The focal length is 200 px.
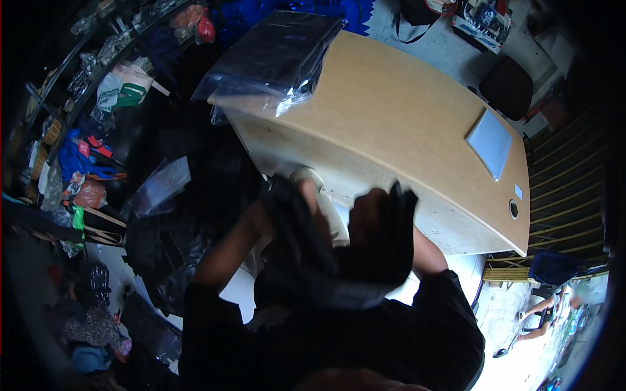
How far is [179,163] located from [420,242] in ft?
3.826

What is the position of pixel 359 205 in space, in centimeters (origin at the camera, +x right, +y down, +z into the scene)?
(5.2, 0.1, 21.0)

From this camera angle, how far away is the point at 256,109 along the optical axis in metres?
0.466

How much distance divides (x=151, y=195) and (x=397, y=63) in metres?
1.366

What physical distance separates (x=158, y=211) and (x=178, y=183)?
0.679 ft

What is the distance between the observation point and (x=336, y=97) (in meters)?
0.483

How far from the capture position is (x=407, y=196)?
174 millimetres

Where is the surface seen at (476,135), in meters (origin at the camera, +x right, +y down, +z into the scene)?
(0.548, -0.229, 0.469)

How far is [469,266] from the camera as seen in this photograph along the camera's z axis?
3.694 feet

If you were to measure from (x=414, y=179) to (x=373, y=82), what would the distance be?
0.325 metres

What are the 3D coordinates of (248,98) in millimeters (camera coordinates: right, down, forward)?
(-163, -278, 455)

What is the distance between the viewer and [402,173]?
439mm

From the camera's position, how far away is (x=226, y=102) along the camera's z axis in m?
0.478

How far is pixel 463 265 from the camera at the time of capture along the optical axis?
1.138 m

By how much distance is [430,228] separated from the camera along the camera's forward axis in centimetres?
71.7

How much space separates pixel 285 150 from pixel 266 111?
0.232 meters

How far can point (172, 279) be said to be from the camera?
0.882 metres
